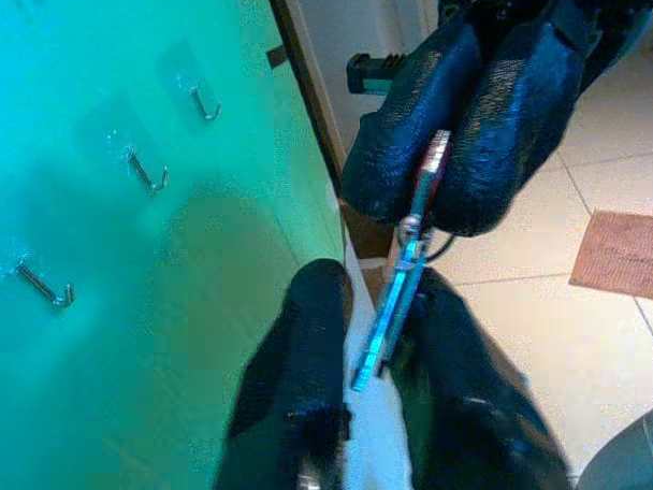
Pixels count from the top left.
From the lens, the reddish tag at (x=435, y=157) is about 79 mm away.
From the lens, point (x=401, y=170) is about 83 mm away.
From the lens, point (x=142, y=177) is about 242 mm away.
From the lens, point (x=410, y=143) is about 83 mm away.
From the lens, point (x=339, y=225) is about 583 mm away.
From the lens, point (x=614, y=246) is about 1073 mm away.
